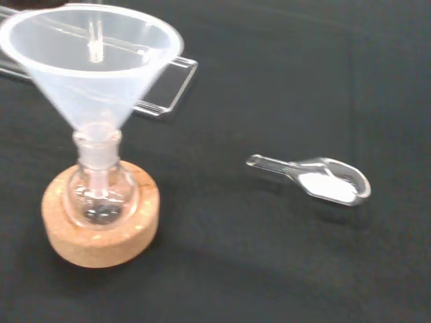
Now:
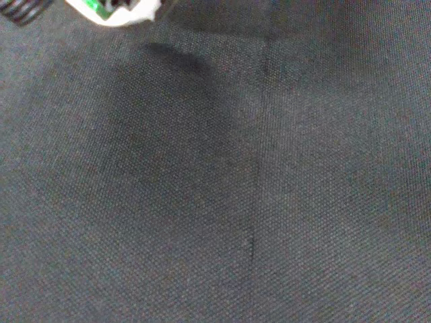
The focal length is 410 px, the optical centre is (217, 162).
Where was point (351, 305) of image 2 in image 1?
out of view
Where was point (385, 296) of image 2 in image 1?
out of view
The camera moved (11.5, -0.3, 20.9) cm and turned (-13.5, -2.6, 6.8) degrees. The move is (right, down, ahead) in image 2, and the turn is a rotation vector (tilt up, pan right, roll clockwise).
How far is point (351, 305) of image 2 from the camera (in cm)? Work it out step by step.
In image 1: out of view, so can't triangulate
Estimated depth ~ 9.4 cm
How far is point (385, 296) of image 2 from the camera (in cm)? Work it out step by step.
In image 1: out of view, so can't triangulate
Estimated depth ~ 9.5 cm
